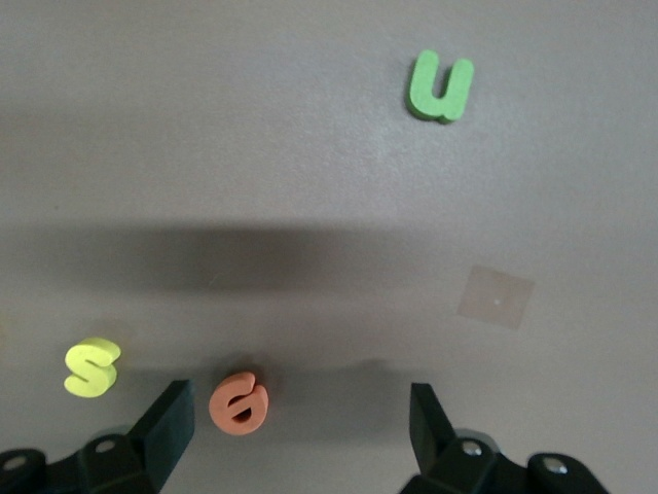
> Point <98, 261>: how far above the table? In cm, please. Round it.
0
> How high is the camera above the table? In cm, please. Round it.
17
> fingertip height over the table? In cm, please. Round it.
2
